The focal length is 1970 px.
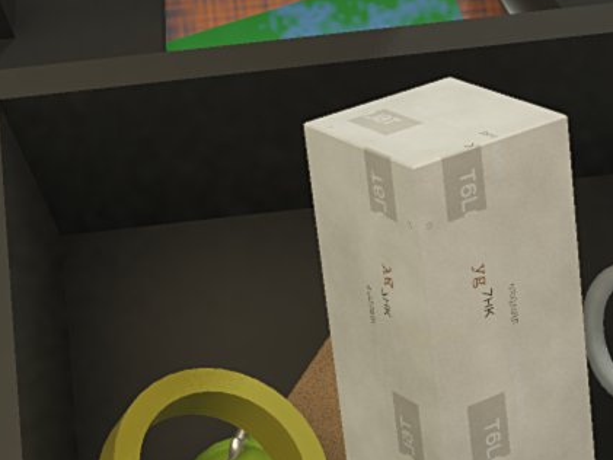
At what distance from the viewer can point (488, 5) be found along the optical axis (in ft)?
3.585

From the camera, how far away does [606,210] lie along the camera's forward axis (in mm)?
1056

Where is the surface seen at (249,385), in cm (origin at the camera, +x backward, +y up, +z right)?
(-86.2, -6.8, -2.5)

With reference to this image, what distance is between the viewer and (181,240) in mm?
1053

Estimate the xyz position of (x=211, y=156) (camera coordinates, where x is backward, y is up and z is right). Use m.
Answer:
(-0.954, 0.036, -0.046)

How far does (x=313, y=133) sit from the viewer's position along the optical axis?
2.424ft

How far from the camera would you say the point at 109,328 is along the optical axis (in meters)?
1.040

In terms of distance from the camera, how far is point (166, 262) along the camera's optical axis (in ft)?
3.444

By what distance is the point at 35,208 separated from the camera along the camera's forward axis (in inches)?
37.33

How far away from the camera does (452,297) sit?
0.709m

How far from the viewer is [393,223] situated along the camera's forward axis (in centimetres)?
70.7
